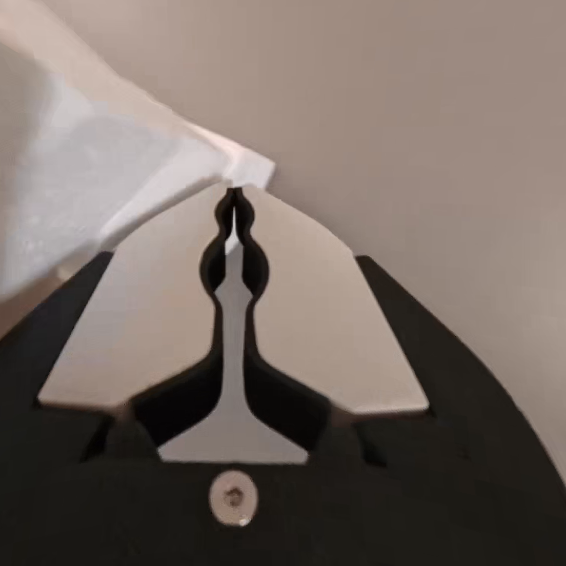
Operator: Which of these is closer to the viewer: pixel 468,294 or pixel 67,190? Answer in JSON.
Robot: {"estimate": "pixel 67,190"}
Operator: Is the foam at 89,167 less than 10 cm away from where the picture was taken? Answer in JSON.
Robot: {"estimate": true}
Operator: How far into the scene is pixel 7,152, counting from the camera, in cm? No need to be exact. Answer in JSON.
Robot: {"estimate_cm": 6}
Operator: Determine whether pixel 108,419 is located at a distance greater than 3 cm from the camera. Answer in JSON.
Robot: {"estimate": true}
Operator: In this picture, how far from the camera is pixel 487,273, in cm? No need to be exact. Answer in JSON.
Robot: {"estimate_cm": 19}
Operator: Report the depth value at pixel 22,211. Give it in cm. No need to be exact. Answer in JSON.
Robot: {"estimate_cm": 7}
